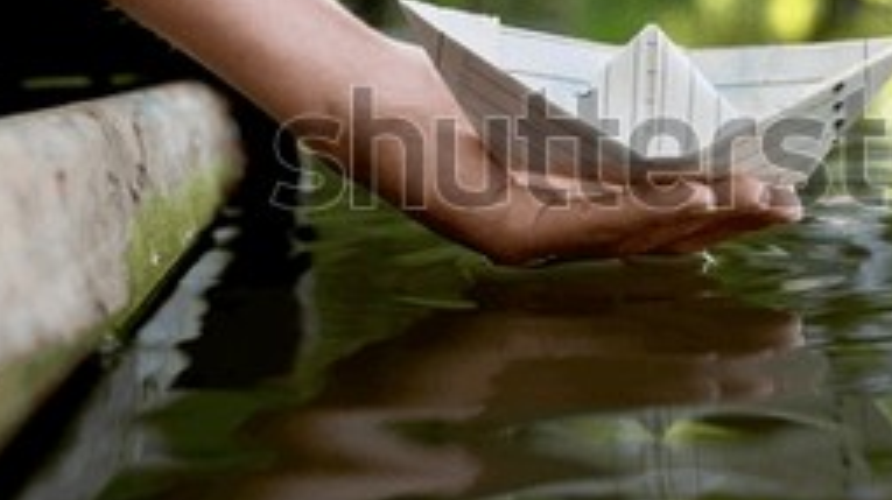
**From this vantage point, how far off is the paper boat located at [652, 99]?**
1.091 m

